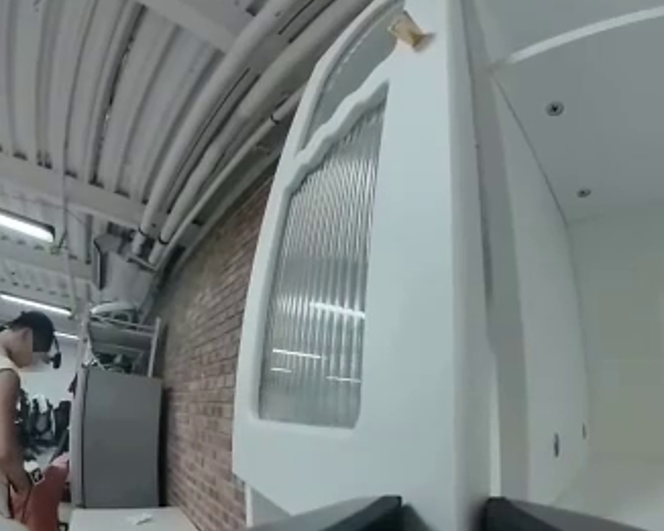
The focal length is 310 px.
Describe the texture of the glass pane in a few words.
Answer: Vertical ribbed lines
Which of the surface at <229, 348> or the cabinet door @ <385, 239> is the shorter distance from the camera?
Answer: the cabinet door @ <385, 239>
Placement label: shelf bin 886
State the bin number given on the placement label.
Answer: Bin 886
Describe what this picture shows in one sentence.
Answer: A white cabinet with an open glass-paned door stands in an industrial-looking room with a brick wall, overhead pipes and a person wearing a dark cap at the left.
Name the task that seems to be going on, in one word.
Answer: Opening
